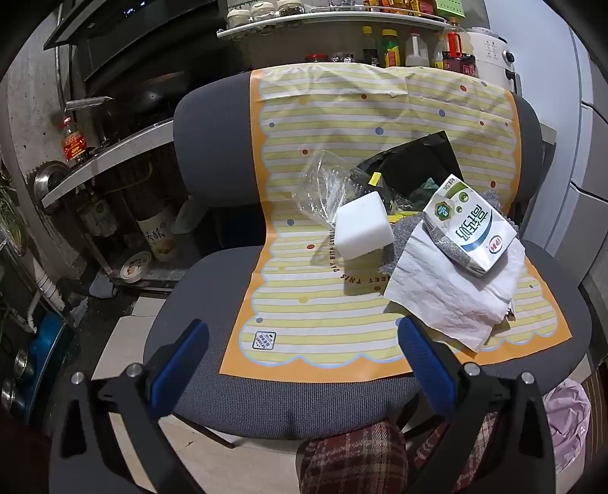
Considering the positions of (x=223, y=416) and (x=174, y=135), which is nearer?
(x=223, y=416)

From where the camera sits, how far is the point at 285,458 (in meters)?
0.50

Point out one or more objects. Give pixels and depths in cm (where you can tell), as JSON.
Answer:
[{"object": "milk carton", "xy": [471, 228], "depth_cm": 21.1}, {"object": "striped mat", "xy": [304, 312], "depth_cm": 33.0}, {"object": "black bag", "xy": [418, 160], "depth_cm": 32.5}, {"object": "pink-lined bin", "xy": [570, 418]}, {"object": "white foam block", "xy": [365, 224], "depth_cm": 26.6}, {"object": "chair seat", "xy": [266, 403], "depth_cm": 23.2}]

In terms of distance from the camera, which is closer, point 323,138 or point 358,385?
point 358,385

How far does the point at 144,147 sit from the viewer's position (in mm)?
474

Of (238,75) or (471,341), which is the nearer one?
(471,341)

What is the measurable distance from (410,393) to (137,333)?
1.15 metres

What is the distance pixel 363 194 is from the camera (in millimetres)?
390

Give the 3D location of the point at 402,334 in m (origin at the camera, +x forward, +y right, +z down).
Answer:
(0.108, 0.051, 0.040)

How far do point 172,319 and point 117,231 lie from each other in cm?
126.1

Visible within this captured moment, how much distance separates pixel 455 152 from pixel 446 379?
444 millimetres

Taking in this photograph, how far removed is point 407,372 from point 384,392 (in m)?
0.03

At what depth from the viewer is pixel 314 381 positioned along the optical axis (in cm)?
24.4

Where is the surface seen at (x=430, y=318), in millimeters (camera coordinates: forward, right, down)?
(242, 150, 73)

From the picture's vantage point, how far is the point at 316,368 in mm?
258

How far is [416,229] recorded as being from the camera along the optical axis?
0.835 feet

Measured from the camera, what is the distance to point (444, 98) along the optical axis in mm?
307

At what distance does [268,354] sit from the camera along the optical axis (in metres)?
0.28
